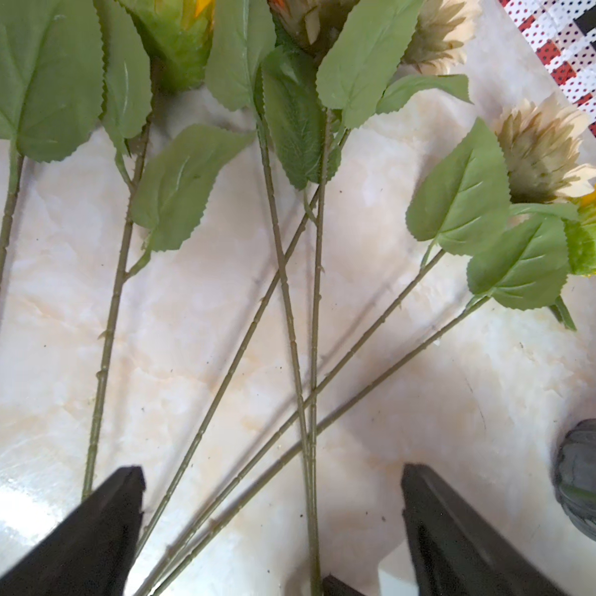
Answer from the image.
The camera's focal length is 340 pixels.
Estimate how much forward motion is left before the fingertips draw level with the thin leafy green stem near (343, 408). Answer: about 12.2 cm
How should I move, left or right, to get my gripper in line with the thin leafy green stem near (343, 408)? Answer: right
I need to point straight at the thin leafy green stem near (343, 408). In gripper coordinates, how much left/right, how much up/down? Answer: 5.3 cm right / 9.3 cm down
